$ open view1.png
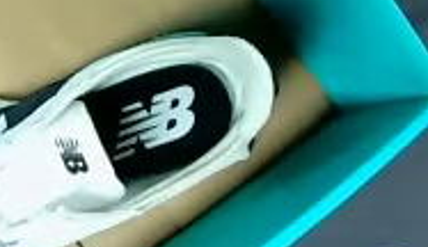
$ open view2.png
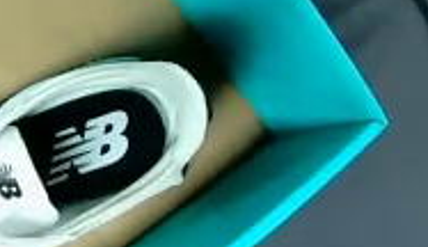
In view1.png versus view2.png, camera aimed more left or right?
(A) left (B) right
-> (A)
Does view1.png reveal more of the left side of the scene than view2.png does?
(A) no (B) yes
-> (B)
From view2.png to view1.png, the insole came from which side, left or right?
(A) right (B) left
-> (B)
